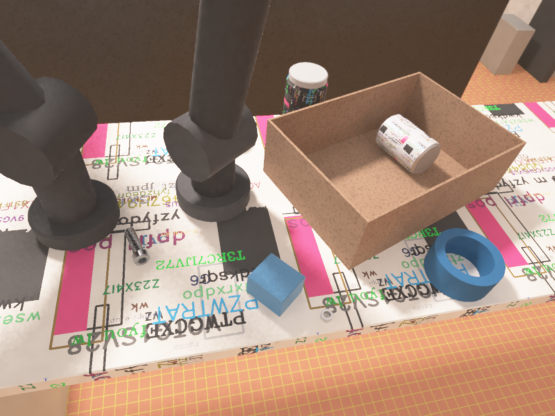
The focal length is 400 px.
Between the block at <275, 284> and the can at <407, 143>, the lens is nearest to the block.
The direct distance between the can at <407, 143> and the surface at <451, 41> works out to seventy-one centimetres.
From the viewpoint of this photo, the bolt at <137, 247> is sixty centimetres away.
From the viewpoint of this photo, the surface at <199, 91> is fifty-one centimetres away.
